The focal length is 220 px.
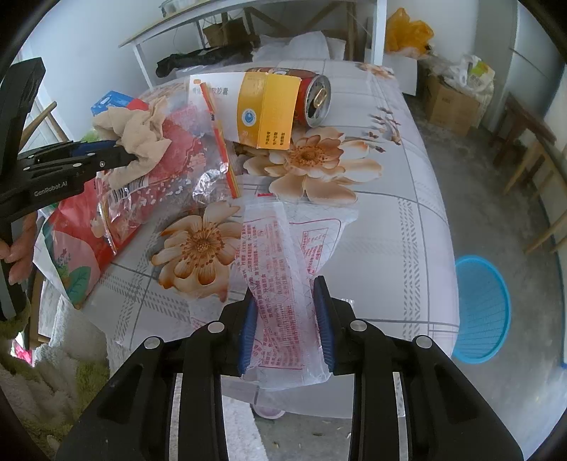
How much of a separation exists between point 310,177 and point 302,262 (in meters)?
0.110

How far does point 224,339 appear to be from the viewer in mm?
71

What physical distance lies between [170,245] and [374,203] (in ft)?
0.619

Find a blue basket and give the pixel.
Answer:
(481, 312)

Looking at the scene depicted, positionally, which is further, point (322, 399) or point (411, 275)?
point (411, 275)

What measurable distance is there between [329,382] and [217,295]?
101mm

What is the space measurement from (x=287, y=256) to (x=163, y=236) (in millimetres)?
137

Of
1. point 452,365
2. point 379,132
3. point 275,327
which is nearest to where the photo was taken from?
point 452,365

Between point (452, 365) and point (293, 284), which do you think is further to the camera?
point (293, 284)

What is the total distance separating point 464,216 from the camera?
683mm

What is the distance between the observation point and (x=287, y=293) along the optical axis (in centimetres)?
10.9

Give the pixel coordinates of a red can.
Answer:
(313, 94)

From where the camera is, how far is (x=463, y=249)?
2.030ft

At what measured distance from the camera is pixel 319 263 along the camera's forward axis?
0.506 feet

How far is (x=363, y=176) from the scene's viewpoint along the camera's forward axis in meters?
0.199

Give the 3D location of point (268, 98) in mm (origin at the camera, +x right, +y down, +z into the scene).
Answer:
(-18, -117, 161)

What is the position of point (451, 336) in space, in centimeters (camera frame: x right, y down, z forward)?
(13.4, 8.5, 12.8)

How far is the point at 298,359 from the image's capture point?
101 millimetres

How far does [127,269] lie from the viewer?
0.173 metres
